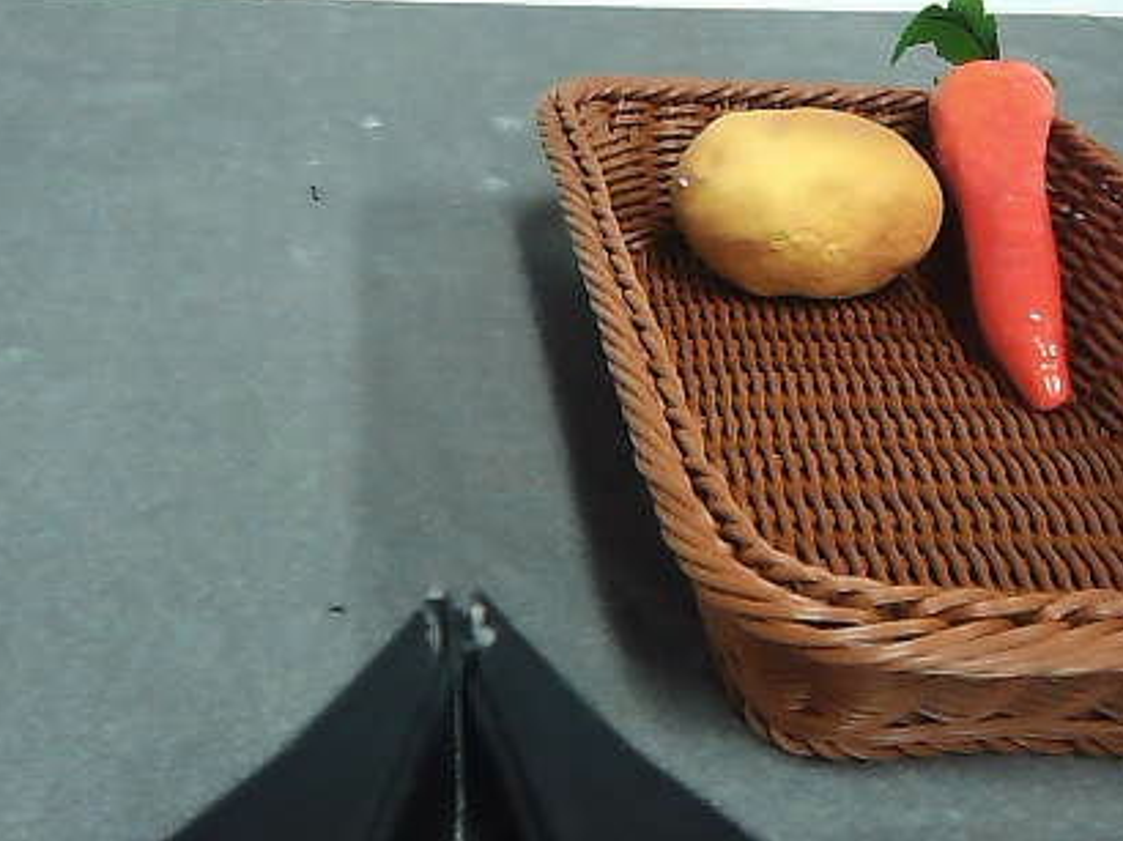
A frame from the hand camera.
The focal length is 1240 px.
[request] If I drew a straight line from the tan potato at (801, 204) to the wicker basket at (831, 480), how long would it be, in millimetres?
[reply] 95
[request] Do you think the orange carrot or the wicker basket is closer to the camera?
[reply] wicker basket
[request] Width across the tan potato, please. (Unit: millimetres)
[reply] 59
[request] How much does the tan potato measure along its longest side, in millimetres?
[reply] 86
